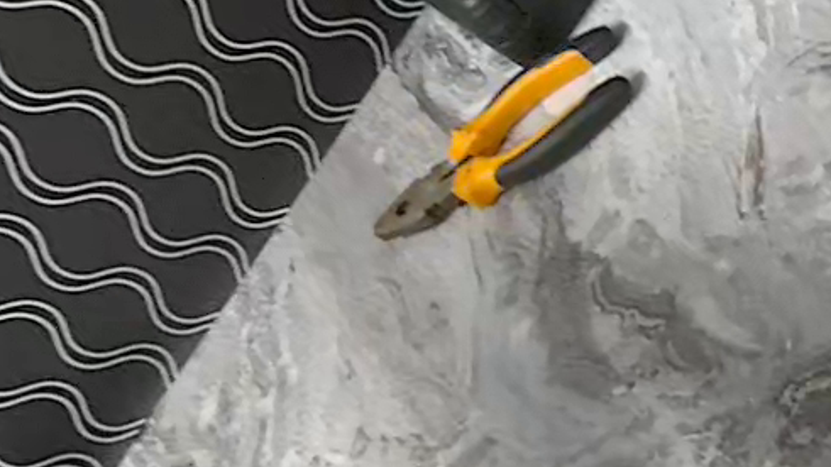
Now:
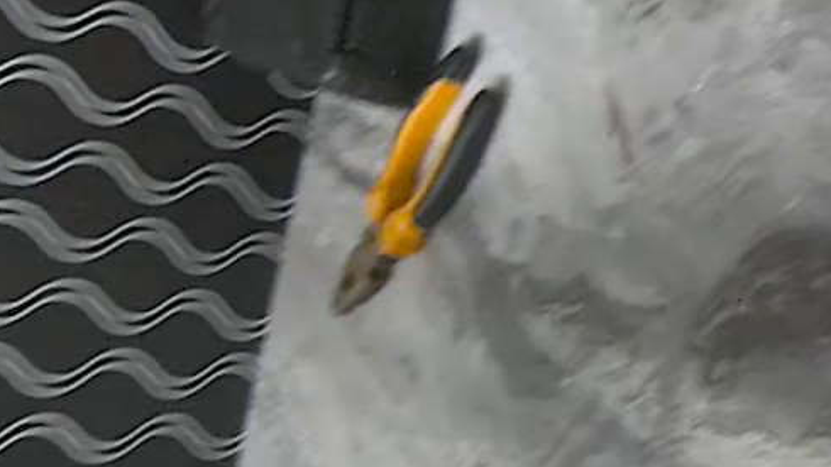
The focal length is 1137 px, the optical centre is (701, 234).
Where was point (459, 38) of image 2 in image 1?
[602, 19]
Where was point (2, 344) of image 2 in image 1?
[12, 130]
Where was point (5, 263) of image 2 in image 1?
[50, 51]
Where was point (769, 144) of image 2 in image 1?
out of view
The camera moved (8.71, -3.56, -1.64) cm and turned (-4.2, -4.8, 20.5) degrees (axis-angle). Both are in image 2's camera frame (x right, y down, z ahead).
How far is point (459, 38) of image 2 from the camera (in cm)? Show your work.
Match in image 1: (602, 19)
Lens distortion: small, but non-square pixels can throw off triangulation
Depth ≈ 62.1 cm
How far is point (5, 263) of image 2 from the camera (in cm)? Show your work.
Match in image 1: (50, 51)
Lens distortion: small, but non-square pixels can throw off triangulation
Depth ≈ 69.0 cm
